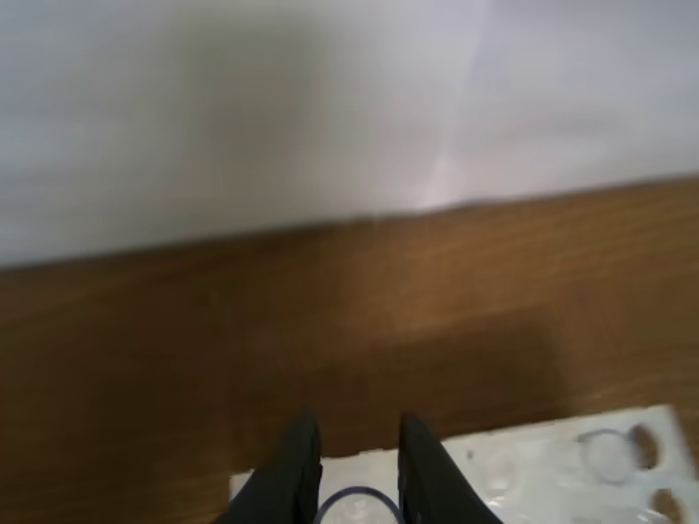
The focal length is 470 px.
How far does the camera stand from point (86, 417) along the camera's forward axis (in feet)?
0.893

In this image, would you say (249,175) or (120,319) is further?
(120,319)

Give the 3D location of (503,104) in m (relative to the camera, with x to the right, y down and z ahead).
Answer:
(0.079, -0.081, 0.239)

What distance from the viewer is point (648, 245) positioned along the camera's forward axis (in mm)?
316

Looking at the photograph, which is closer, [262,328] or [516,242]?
[262,328]

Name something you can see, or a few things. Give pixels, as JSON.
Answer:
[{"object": "clear test tube", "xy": [357, 505]}]

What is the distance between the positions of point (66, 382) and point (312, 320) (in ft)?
0.489

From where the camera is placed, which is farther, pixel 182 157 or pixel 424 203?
pixel 424 203

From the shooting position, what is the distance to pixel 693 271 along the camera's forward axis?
0.309m

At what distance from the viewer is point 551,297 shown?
301 mm

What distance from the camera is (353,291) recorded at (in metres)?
0.301

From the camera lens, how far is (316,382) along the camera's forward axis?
279mm

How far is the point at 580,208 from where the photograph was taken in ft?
1.071

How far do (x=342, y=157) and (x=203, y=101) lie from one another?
0.081 m

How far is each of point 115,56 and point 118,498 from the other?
0.732ft

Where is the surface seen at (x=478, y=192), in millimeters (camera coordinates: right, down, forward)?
(86, -46, 312)

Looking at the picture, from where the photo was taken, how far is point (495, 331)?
29.2 centimetres

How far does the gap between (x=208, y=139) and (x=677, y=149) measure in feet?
0.956
